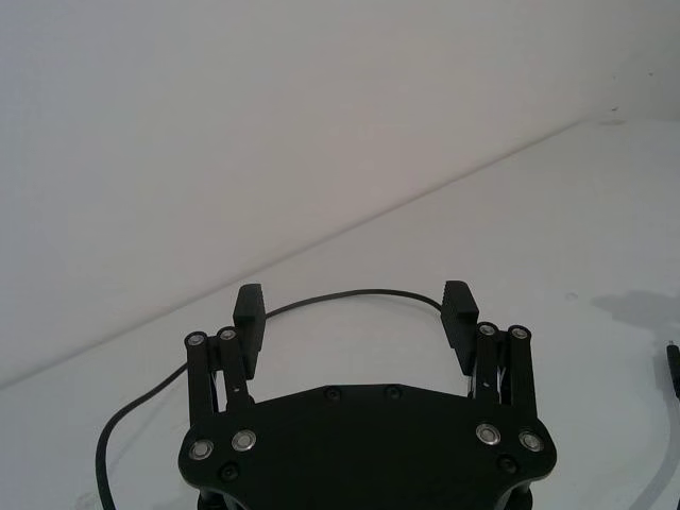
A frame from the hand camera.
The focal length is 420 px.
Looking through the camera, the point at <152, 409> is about three hundred thirty-seven millimetres away.
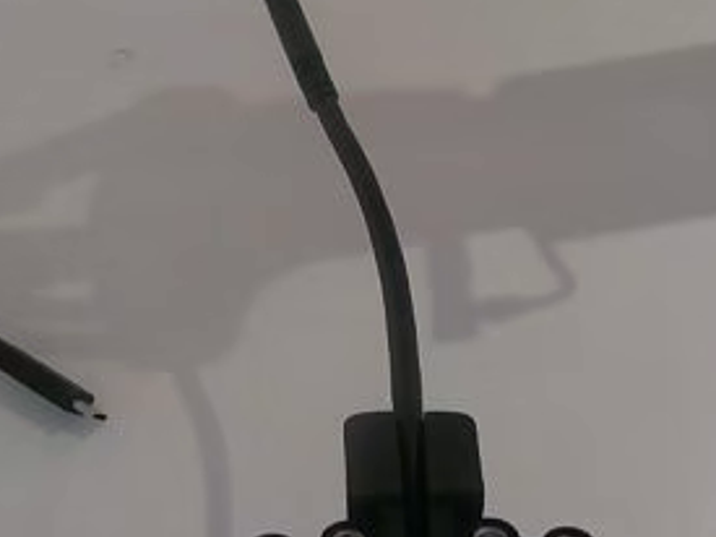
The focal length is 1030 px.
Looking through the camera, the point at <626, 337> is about two hundred seventy millimetres away.
